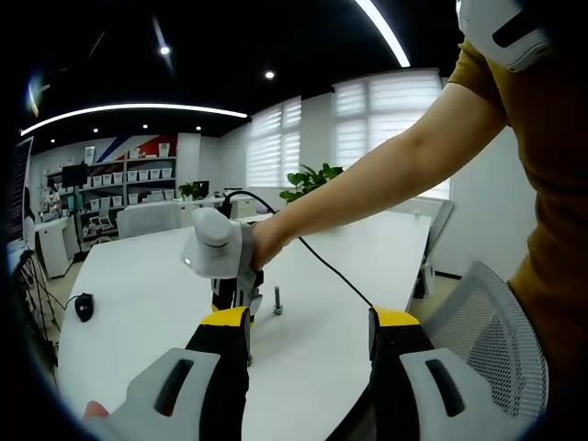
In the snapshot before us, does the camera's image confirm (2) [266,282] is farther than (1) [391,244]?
No

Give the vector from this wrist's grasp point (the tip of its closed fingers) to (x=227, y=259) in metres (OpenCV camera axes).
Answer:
(-0.084, -0.024, 0.076)

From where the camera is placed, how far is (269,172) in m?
3.444

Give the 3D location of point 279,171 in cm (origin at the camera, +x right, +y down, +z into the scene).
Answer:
(-42.8, -97.0, 328.1)

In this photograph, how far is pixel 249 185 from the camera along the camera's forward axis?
3.880m

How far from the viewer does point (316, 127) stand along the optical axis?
262.0 centimetres

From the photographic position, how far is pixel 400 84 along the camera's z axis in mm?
1746

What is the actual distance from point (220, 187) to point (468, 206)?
5.070m

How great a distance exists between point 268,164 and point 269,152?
246mm

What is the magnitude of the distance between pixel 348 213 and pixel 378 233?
2.944 ft

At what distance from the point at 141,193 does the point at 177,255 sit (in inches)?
152.20

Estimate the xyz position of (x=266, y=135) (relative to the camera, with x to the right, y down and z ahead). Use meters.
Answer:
(-0.714, -1.747, 3.379)

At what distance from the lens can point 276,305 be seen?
1.164 ft

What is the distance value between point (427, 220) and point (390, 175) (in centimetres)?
164.6

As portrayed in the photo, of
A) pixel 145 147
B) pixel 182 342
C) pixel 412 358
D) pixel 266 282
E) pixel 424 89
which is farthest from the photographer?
pixel 145 147

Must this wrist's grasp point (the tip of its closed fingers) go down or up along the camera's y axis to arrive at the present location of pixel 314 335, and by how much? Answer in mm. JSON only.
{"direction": "down", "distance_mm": 129}

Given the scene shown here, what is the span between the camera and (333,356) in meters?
0.248

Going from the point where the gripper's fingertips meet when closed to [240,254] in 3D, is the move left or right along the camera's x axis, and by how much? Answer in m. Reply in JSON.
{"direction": "left", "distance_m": 0.074}

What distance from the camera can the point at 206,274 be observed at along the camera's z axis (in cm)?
18.0

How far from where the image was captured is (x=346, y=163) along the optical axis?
241.7 centimetres

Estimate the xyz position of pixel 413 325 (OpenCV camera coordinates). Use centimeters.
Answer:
(5.6, 5.1, 7.9)

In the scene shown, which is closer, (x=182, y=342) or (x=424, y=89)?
(x=182, y=342)

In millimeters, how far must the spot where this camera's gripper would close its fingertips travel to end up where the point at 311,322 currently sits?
248

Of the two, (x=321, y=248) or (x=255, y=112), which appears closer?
(x=321, y=248)

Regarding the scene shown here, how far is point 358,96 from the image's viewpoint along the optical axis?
212.8 centimetres

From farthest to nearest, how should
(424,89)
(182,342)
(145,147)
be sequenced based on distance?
1. (145,147)
2. (424,89)
3. (182,342)

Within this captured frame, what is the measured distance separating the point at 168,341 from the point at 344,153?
2599 mm
